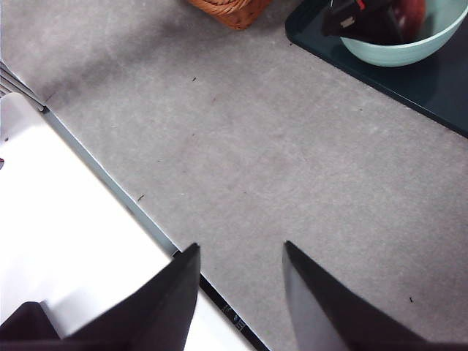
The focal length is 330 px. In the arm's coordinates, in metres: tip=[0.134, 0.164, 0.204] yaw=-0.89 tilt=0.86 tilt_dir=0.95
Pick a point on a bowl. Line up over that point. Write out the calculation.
Bowl: at (446, 14)
Spot straight below the gripper: (301, 298)
Offset right in the picture: about 0.158 m
Offset up in the picture: about 0.245 m
Picture right, in the arm's axes = (cos(yaw), sin(yaw)) = (cos(-0.89), sin(-0.89)) = (0.629, -0.777)
Picture up, in the arm's axes = (-sin(yaw), cos(yaw)) = (0.777, 0.629)
Move = offset right * picture right + offset up * picture up = 0.158 * (0.629, -0.777) + 0.245 * (0.777, 0.629) = (0.290, 0.031) m
Target = tip + move = (0.134, 0.164) + (0.290, 0.031) = (0.424, 0.195) m
Distance to move = sqrt(0.290^2 + 0.031^2) = 0.292 m
Lined up before moving (within 0.02 m)? 0.292 >= 0.02, so no
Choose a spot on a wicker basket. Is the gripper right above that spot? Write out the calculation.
Wicker basket: at (238, 14)
Spot straight below the gripper: (301, 298)
Offset right in the picture: about -0.042 m
Offset up in the picture: about 0.293 m
Picture right, in the arm's axes = (cos(yaw), sin(yaw)) = (cos(-0.89), sin(-0.89)) = (0.629, -0.777)
Picture up, in the arm's axes = (-sin(yaw), cos(yaw)) = (0.777, 0.629)
Move = offset right * picture right + offset up * picture up = -0.042 * (0.629, -0.777) + 0.293 * (0.777, 0.629) = (0.201, 0.217) m
Target = tip + move = (0.134, 0.164) + (0.201, 0.217) = (0.335, 0.381) m
Distance to move = sqrt(0.201^2 + 0.217^2) = 0.296 m
Lined up (within 0.02 m)? 0.296 >= 0.02, so no
